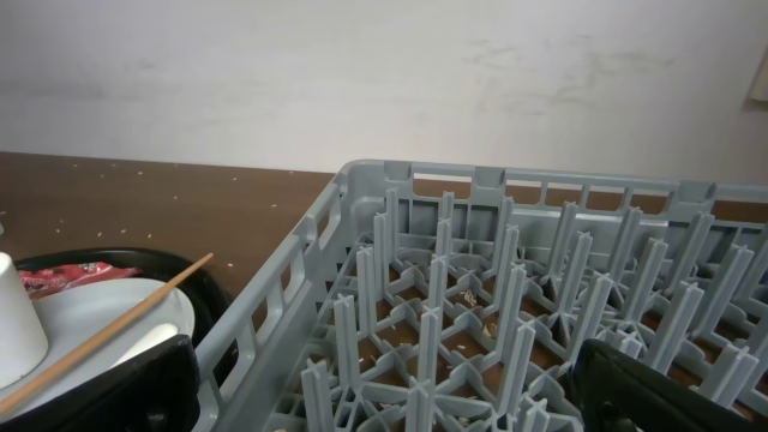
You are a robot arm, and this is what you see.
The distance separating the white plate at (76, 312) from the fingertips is 386 mm.
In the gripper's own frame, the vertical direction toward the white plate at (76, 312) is down.
